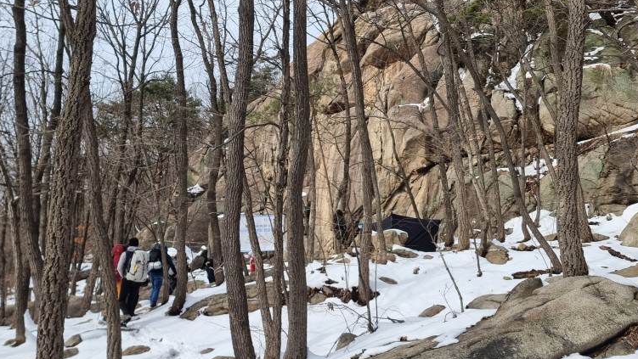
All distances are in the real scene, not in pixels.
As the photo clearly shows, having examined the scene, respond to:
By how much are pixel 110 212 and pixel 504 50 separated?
48.3ft

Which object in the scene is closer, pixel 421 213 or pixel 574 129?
pixel 574 129

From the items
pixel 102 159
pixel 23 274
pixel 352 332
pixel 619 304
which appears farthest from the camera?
pixel 102 159

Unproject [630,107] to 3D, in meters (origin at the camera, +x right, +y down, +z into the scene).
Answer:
(10.05, -2.33, 16.81)

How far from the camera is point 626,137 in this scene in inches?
634

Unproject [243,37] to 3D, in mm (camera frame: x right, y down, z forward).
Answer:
(-863, -1614, 5886)

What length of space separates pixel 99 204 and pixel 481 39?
623 inches

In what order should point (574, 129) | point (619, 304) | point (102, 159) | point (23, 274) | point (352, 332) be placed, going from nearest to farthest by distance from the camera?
point (619, 304) < point (574, 129) < point (352, 332) < point (23, 274) < point (102, 159)

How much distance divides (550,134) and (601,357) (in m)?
15.0

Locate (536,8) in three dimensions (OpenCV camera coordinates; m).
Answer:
(6.81, -5.38, 16.33)

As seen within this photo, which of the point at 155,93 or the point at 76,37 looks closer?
the point at 76,37

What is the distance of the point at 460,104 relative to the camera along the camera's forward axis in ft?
48.3

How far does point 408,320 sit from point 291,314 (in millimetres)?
2371

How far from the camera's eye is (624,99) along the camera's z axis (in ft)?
55.5

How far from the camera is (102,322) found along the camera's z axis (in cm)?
1124

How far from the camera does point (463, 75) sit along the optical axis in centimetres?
1983

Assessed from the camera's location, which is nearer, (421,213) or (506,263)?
(506,263)

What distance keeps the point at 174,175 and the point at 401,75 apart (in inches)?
391

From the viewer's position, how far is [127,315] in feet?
36.0

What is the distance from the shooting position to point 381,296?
357 inches

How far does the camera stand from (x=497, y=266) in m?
9.93

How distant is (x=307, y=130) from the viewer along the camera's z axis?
249 inches

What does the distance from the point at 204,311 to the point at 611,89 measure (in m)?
14.8
